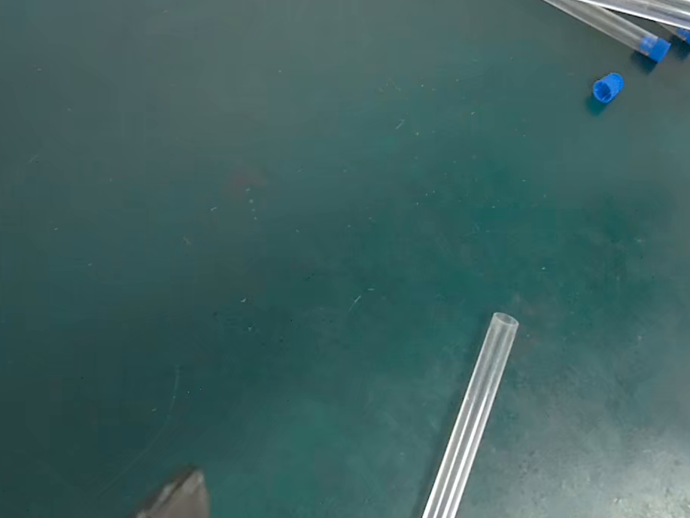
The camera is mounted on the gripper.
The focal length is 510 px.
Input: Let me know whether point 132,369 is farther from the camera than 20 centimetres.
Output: yep
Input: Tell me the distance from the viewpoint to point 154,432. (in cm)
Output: about 28.2 centimetres
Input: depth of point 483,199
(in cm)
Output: about 32.0 centimetres
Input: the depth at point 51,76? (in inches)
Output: about 13.8 inches
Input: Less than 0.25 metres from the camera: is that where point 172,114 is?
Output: nope
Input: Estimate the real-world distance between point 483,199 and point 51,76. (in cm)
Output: about 27.9 centimetres
